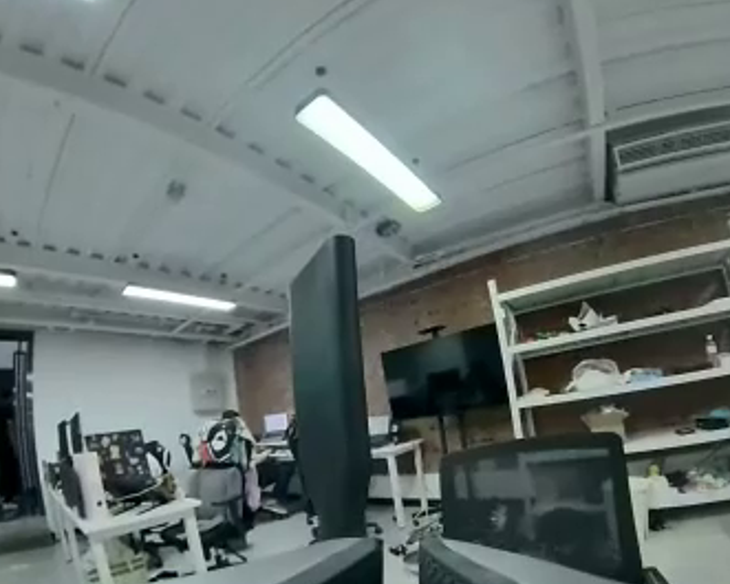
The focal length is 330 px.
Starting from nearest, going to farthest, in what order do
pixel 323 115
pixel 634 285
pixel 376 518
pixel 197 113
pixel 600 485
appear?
pixel 600 485
pixel 323 115
pixel 197 113
pixel 634 285
pixel 376 518

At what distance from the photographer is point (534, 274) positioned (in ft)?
10.60

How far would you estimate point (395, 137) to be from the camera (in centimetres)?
252.9

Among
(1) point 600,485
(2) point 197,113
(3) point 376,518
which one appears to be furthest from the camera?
(3) point 376,518

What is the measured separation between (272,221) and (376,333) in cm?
183.2

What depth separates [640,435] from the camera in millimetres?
2005

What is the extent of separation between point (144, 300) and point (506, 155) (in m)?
4.78

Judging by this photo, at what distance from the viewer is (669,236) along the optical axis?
8.233ft

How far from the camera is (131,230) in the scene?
3.02 m

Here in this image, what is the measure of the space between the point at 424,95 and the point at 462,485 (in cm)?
232.5

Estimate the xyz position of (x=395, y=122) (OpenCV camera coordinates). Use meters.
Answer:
(0.200, -1.229, 2.382)

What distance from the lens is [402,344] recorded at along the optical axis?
3942mm

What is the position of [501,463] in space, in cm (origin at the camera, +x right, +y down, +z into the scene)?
(37.1, 45.5, 77.1)

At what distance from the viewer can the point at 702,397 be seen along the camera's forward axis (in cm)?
190.9

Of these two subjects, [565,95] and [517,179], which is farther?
[517,179]

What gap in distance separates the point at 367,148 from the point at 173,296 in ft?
9.32

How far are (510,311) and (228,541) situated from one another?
10.163 ft

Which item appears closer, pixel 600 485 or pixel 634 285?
pixel 600 485

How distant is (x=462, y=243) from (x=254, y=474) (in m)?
3.14

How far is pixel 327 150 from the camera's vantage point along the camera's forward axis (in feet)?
8.51

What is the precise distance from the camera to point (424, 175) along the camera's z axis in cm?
295.8

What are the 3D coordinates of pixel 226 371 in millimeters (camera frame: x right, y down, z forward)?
(-2588, 1370, 5871)

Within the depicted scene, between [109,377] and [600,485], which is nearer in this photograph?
[600,485]
